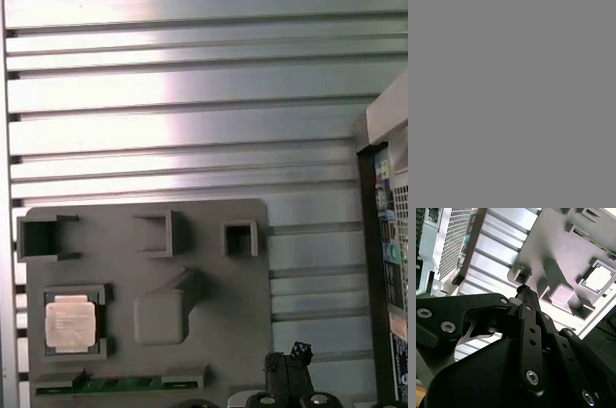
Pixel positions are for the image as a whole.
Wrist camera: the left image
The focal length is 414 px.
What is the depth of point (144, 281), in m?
0.372
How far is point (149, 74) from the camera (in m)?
0.384
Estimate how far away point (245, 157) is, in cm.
38.5
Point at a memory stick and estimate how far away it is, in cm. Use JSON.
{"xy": [126, 382], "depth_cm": 35.8}
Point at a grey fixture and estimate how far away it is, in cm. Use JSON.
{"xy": [205, 258], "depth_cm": 37.4}
